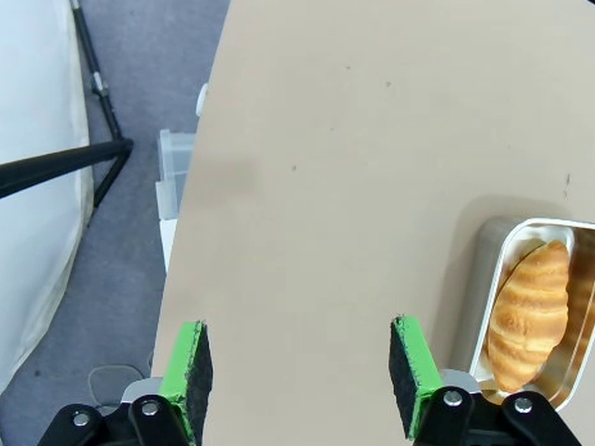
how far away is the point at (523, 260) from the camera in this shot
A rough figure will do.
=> About 38 centimeters.
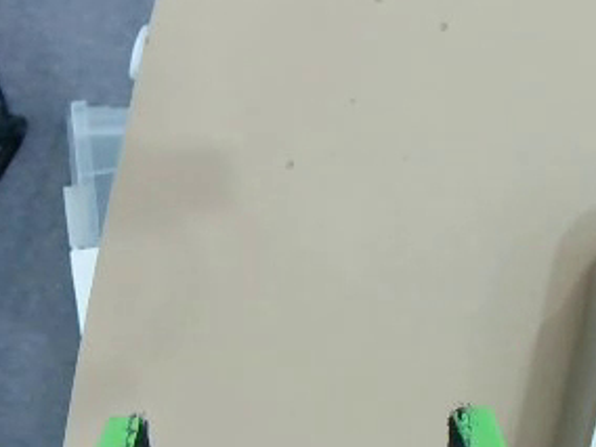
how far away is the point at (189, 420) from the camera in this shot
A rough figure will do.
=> About 37 centimeters.
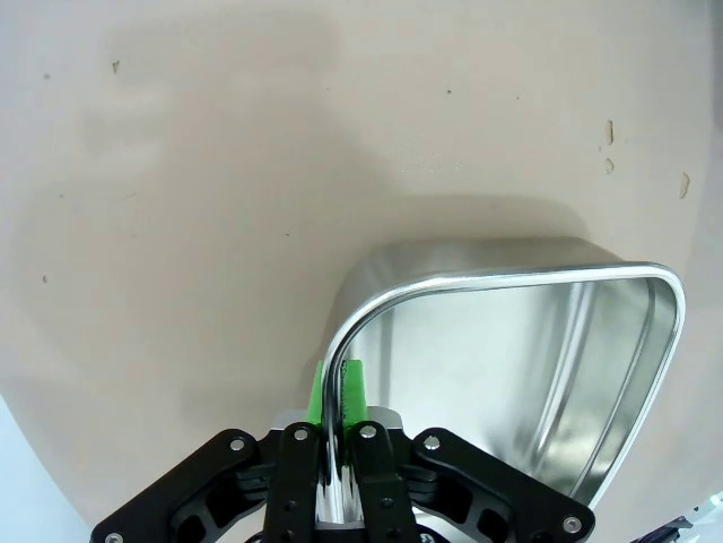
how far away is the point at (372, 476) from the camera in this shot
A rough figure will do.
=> About 9 centimeters.
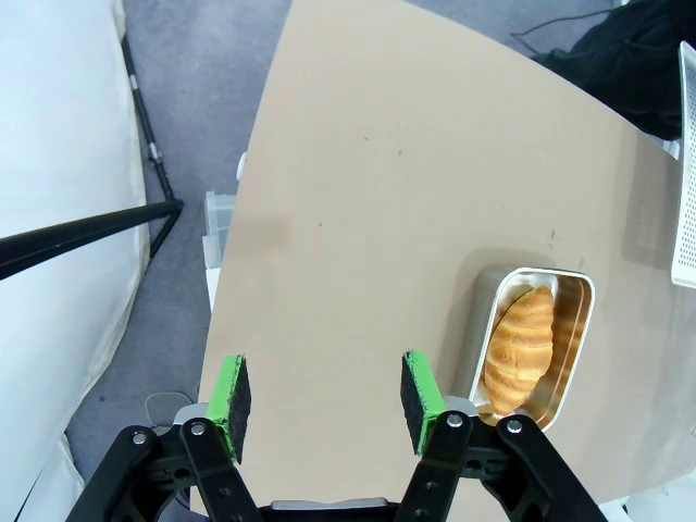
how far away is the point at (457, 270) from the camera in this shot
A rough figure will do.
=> About 38 centimeters.
